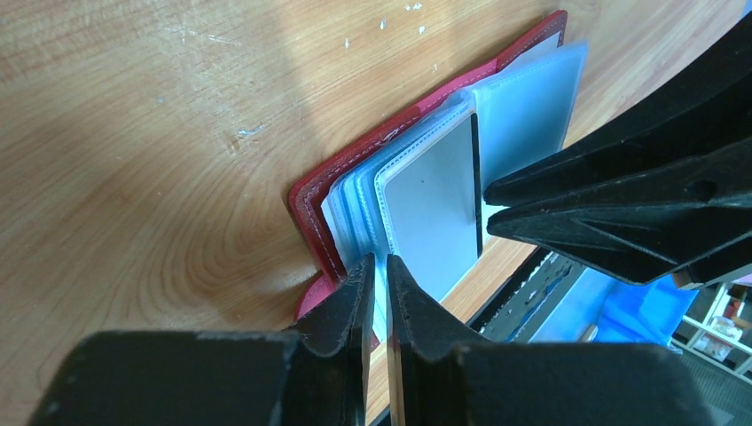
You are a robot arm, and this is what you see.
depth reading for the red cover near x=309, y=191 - 0.119 m
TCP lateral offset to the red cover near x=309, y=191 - 0.022 m to the left
